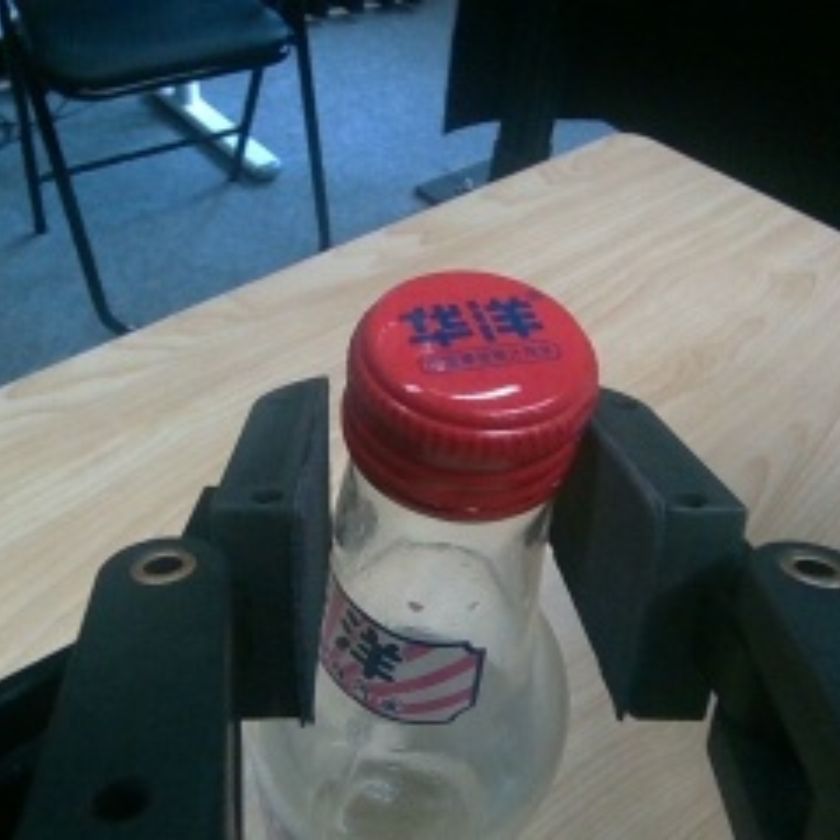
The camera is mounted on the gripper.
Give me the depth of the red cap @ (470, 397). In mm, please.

It's about 80 millimetres away.

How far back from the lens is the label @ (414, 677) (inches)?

Roughly 3.8 inches.

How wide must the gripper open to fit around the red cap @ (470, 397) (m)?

About 0.027 metres, judging by the image.

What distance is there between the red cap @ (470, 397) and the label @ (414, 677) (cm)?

Estimated: 3.9 centimetres.

